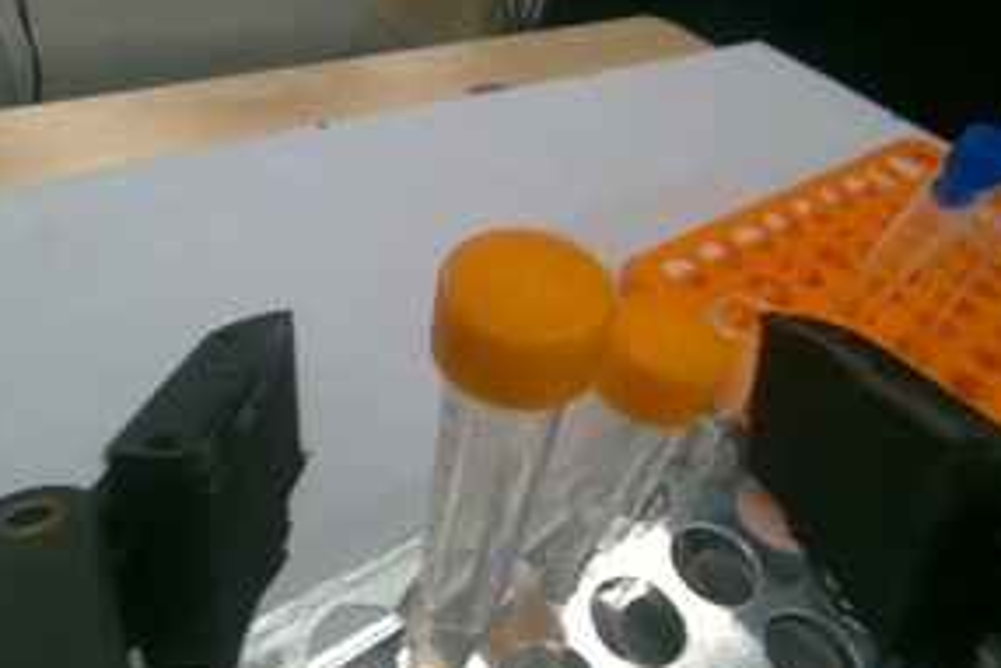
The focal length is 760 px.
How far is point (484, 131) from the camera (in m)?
0.425
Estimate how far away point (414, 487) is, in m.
0.245
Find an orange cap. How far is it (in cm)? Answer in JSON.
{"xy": [666, 361], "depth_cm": 11.4}
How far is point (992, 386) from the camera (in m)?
0.254
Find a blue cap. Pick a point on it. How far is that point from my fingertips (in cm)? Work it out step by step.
Where the fingertips would meet: pixel (515, 366), depth ≈ 11.2 cm
Blue cap: pixel (985, 155), depth ≈ 20.2 cm
Forward = object depth − fingertip depth = 20.2 − 11.2 = 9.0 cm
Right of the fingertips ≈ 13.4 cm
Down from the fingertips ≈ -5.5 cm
Distance = √(forward² + right² + down²) = √(9.0² + 13.4² + (-5.5)²) = 17.1 cm
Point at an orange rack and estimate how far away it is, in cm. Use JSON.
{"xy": [778, 250], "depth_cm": 29.3}
